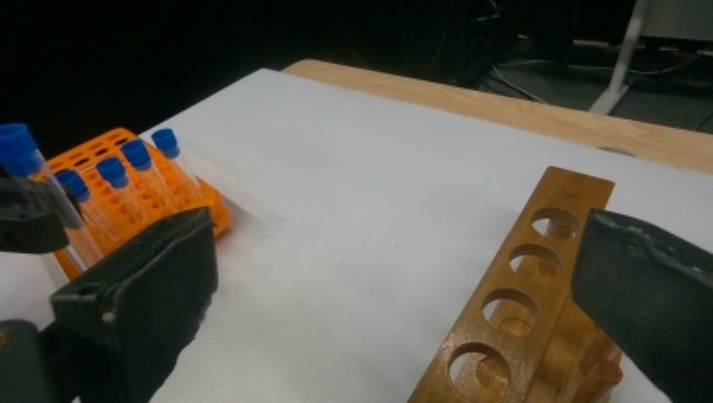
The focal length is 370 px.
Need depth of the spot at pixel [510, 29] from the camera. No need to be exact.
1.86 m
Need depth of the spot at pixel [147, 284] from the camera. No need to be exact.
0.06 m
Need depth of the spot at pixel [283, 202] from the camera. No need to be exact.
0.37 m
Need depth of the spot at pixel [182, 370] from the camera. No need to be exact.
0.25 m
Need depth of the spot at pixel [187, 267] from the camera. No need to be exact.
0.07 m
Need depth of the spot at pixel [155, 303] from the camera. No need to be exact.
0.06 m
